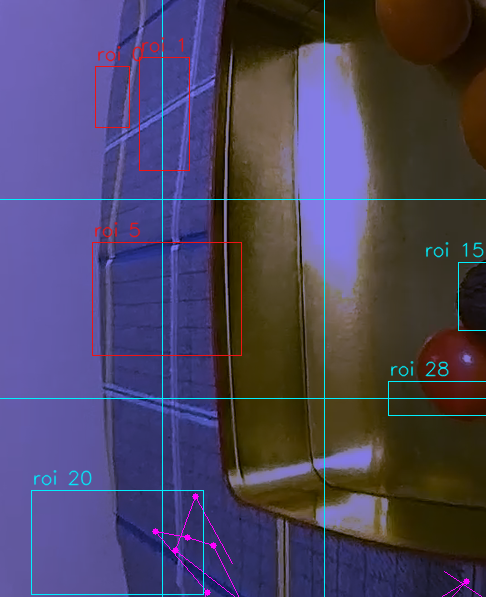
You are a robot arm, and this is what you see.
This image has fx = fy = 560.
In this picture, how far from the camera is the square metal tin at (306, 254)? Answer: It's about 9.8 inches away.
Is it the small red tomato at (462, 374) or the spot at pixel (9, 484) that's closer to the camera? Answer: The small red tomato at (462, 374) is closest.
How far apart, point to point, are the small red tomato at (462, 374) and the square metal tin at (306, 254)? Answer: Somewhere around 4.3 inches.
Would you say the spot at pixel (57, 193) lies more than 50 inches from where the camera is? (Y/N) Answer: N
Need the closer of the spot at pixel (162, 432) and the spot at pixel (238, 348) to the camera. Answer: the spot at pixel (238, 348)
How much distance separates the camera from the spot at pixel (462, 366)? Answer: About 6.1 inches.
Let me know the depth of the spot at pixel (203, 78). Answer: The camera is 13.6 inches from the spot at pixel (203, 78).
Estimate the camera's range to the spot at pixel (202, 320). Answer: Around 12.8 inches.
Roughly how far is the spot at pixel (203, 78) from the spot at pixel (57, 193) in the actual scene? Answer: Roughly 11.3 inches in a straight line.
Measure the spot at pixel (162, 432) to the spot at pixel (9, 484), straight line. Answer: About 10.1 inches apart.
